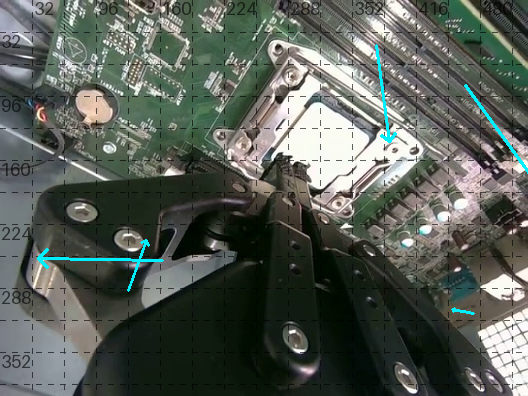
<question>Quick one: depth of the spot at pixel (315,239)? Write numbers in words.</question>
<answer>eleven centimetres</answer>
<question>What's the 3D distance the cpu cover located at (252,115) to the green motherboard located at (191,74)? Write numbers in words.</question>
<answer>four centimetres</answer>
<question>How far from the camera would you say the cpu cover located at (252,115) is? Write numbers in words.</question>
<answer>seventeen centimetres</answer>
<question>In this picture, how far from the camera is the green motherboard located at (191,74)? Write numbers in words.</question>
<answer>seventeen centimetres</answer>
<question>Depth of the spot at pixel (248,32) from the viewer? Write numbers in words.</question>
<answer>fifteen centimetres</answer>
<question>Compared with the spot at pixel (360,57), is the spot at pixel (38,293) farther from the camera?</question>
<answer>no</answer>
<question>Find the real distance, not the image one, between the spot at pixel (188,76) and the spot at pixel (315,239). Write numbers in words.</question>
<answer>eleven centimetres</answer>
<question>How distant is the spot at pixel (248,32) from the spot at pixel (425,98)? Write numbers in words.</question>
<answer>nine centimetres</answer>
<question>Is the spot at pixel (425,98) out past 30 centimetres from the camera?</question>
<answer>no</answer>
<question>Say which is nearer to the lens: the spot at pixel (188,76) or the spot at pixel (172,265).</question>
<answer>the spot at pixel (172,265)</answer>
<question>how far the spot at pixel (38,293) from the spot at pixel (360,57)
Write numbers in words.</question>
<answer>fifteen centimetres</answer>
